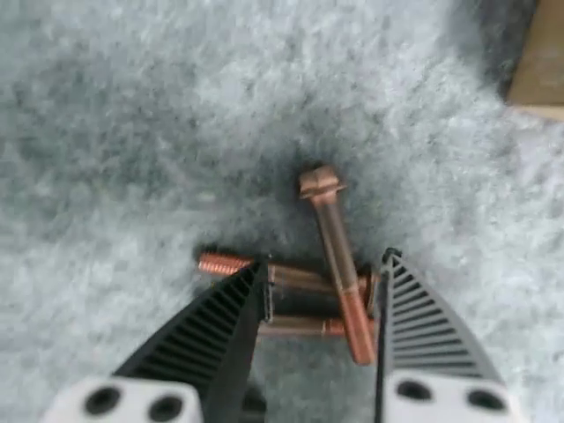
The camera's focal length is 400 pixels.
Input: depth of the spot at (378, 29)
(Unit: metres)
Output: Maybe 0.149 m.
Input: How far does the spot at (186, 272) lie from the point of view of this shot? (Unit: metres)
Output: It's 0.157 m away.
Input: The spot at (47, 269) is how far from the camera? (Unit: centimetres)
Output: Looks like 15.0 cm.
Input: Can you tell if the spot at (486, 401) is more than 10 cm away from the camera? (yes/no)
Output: No.
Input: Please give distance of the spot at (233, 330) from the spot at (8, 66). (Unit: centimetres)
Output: My estimate is 12.1 cm.
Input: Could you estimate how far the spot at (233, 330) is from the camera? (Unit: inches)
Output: The depth is 4.0 in.
